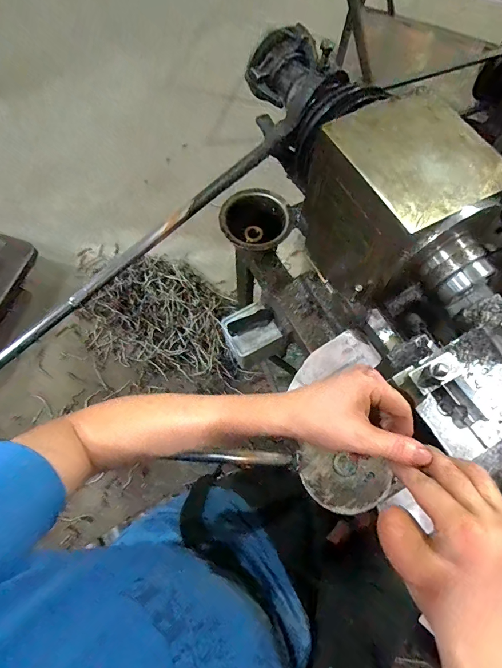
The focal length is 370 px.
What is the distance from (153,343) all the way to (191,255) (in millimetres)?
445

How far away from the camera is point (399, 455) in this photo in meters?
0.27

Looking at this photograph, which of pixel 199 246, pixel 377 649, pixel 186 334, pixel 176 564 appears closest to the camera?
pixel 176 564

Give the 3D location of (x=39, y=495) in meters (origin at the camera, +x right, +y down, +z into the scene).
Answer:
(-0.149, 0.114, 0.258)

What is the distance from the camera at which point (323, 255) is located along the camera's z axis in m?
0.56

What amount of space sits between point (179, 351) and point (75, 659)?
1177 mm

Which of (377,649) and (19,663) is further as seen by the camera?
(377,649)

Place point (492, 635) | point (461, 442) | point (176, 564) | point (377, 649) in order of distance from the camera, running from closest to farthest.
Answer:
point (492, 635), point (176, 564), point (461, 442), point (377, 649)

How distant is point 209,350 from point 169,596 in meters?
1.08

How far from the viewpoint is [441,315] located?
22.36 inches

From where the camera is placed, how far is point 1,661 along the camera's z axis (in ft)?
0.55

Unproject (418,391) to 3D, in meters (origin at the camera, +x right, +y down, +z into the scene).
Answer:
(0.172, 0.059, 0.376)

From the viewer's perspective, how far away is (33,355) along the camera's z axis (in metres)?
1.35

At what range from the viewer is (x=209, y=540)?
497 mm

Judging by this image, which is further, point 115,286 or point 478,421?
point 115,286

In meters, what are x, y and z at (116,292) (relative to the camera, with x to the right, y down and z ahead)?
(-0.502, -0.157, 1.372)

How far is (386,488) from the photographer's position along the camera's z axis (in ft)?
1.28

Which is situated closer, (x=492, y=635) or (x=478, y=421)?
(x=492, y=635)

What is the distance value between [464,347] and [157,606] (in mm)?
397

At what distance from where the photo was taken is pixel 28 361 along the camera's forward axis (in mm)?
1347

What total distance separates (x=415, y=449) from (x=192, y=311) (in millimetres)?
1113

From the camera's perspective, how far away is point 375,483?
39.3 cm
